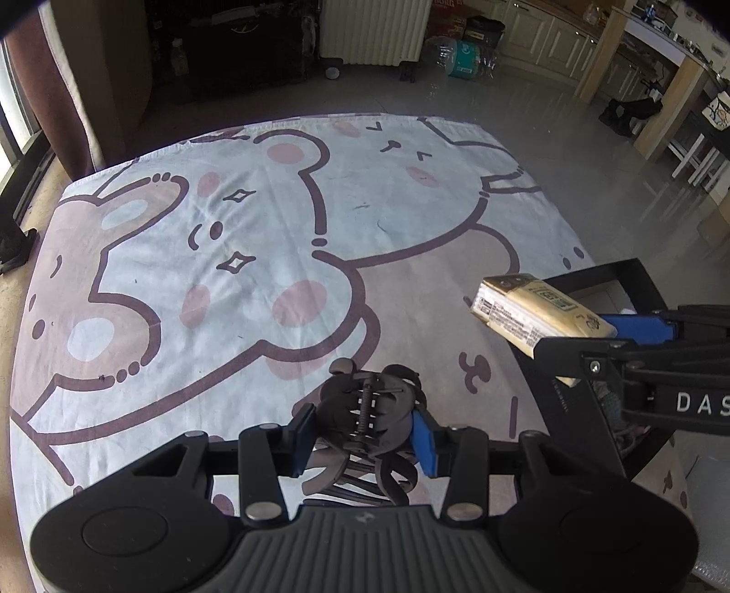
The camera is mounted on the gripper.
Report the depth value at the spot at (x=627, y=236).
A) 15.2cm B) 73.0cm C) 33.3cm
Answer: B)
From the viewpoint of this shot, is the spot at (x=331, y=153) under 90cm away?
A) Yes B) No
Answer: A)
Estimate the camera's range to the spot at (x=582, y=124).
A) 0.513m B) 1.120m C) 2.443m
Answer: B)
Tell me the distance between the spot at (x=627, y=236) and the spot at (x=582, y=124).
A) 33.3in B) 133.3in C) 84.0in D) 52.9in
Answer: A)
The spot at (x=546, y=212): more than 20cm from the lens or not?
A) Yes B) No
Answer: A)
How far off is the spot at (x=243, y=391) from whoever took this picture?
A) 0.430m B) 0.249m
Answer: B)
